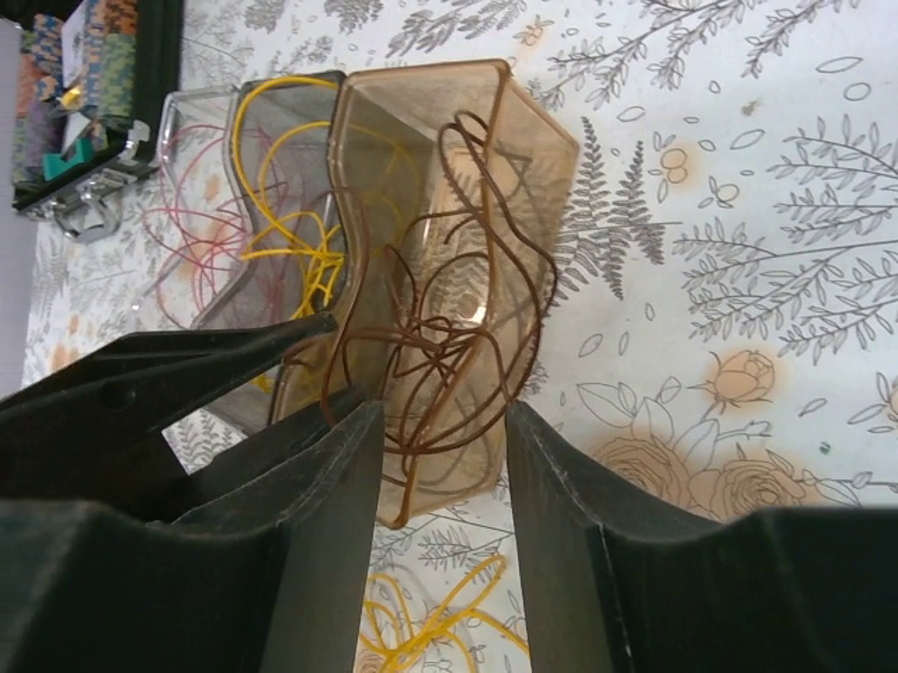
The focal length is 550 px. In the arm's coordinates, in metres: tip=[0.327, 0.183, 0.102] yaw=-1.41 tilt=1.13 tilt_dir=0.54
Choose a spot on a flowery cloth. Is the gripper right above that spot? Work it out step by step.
Flowery cloth: pixel (719, 365)
Spot straight below the gripper: (584, 413)
Error right in the image ≈ 0.050 m
Error up in the image ≈ 0.016 m
Image right, in the arm's axes = (cos(yaw), sin(yaw)) = (cos(-1.41), sin(-1.41)) = (0.160, -0.987)
Image up, in the arm's axes = (-sin(yaw), cos(yaw)) = (0.987, 0.160)
Move = error right * image right + error up * image up = 0.050 * (0.160, -0.987) + 0.016 * (0.987, 0.160) = (0.024, -0.047) m
New position = tip + move = (0.327, 0.183) + (0.024, -0.047) = (0.351, 0.136) m
Length of the move = sqrt(0.024^2 + (-0.047)^2) = 0.053 m
Lined up (within 0.02 m)? 0.053 >= 0.02, so no
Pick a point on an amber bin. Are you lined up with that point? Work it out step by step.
Amber bin: pixel (387, 174)
Spot straight below the gripper: (584, 413)
Error right in the image ≈ -0.076 m
Error up in the image ≈ 0.107 m
Image right, in the arm's axes = (cos(yaw), sin(yaw)) = (cos(-1.41), sin(-1.41)) = (0.160, -0.987)
Image up, in the arm's axes = (-sin(yaw), cos(yaw)) = (0.987, 0.160)
Move = error right * image right + error up * image up = -0.076 * (0.160, -0.987) + 0.107 * (0.987, 0.160) = (0.093, 0.092) m
New position = tip + move = (0.327, 0.183) + (0.093, 0.092) = (0.420, 0.275) m
Length of the move = sqrt(0.093^2 + 0.092^2) = 0.131 m
Lined up (within 0.02 m)? 0.131 >= 0.02, so no
